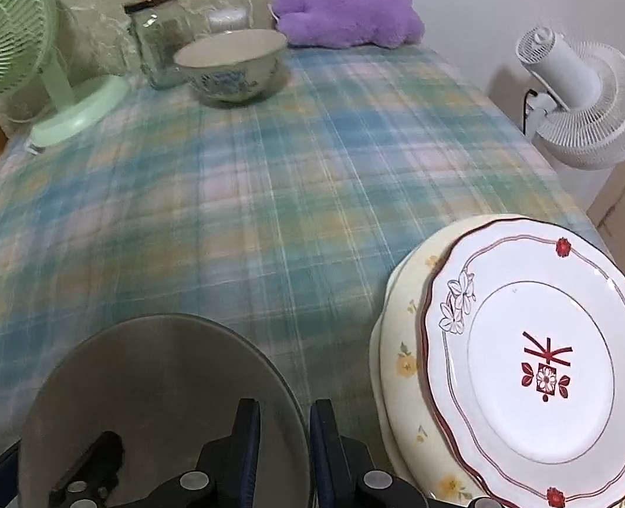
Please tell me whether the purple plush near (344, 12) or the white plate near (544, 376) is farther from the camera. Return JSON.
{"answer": "purple plush"}
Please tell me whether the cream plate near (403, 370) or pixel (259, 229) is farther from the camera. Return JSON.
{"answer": "pixel (259, 229)"}
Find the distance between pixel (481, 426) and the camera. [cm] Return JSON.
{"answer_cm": 14.7}
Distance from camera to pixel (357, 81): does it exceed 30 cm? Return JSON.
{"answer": true}
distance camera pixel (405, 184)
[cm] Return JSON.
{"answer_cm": 30.0}
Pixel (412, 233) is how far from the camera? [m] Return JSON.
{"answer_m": 0.266}
